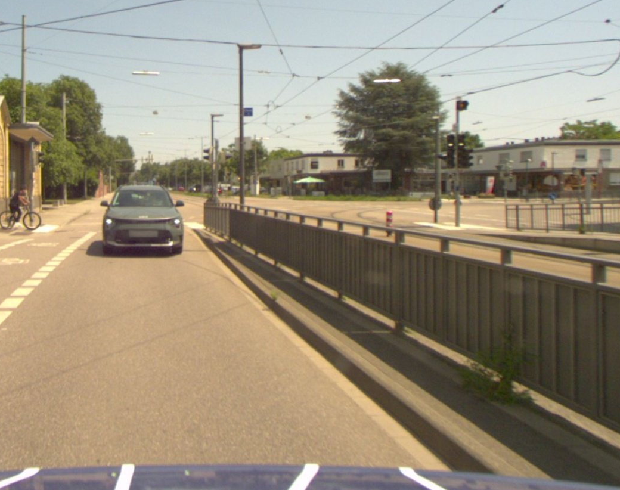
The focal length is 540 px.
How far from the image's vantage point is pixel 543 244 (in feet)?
55.5

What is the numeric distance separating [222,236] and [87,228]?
9.46 m

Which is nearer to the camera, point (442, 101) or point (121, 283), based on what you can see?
point (121, 283)

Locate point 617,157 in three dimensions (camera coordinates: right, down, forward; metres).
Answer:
(34.31, -11.16, 81.05)

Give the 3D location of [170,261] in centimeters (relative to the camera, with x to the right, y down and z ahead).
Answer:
(-286, 36, 1074)

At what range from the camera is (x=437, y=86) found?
270 ft

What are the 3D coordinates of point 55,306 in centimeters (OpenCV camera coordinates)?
(-353, 91, 697)

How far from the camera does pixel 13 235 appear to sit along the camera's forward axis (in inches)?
644

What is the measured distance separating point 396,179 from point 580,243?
6697 centimetres

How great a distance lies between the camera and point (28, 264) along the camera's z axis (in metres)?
10.1

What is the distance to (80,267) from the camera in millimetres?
10093

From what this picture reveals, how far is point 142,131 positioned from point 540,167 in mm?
51220

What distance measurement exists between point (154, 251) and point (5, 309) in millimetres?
5613

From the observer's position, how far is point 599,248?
16.1 meters

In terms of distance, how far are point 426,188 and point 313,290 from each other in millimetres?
69015

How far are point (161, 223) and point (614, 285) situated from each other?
7.95 m

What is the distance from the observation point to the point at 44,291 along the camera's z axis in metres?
7.84

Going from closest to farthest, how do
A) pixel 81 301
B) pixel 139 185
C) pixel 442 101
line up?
pixel 81 301
pixel 139 185
pixel 442 101

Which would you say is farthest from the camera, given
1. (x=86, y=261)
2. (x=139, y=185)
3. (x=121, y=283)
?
(x=139, y=185)

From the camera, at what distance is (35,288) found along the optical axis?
316 inches

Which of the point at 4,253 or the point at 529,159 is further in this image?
the point at 529,159

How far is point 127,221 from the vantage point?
1176 cm

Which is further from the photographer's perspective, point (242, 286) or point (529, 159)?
point (529, 159)
